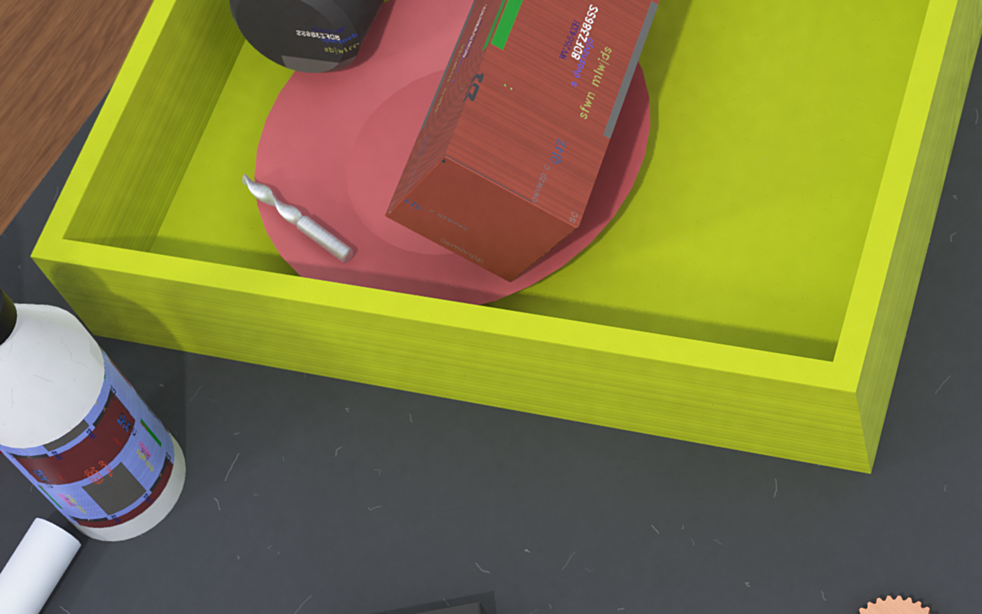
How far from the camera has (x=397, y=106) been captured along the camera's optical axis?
1.042m

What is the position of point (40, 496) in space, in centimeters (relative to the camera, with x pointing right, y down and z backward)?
(-22.0, 9.2, -97.9)

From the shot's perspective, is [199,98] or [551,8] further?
[199,98]

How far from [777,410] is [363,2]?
310mm

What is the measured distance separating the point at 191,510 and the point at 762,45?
1.196 feet

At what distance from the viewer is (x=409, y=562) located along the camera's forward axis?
91.1 cm

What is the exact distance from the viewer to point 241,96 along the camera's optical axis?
3.534ft

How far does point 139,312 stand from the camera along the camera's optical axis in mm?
978

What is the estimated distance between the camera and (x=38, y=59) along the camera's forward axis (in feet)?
6.883

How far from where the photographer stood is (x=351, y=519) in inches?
36.62

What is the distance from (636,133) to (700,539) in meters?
0.210

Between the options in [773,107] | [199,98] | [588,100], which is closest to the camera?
[588,100]

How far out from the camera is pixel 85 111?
2.044 meters

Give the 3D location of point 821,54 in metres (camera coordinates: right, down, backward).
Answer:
(0.164, -0.126, -0.999)

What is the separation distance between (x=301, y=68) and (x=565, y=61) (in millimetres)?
180

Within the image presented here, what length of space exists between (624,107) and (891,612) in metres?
0.292

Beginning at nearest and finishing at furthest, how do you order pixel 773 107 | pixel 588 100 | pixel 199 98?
1. pixel 588 100
2. pixel 773 107
3. pixel 199 98

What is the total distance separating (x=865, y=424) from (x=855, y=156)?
0.167 metres

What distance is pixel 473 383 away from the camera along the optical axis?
927 mm

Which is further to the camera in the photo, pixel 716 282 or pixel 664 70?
pixel 664 70

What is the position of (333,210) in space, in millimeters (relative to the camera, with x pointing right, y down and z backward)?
(-80, -49, -1012)

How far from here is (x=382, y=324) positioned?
2.960ft
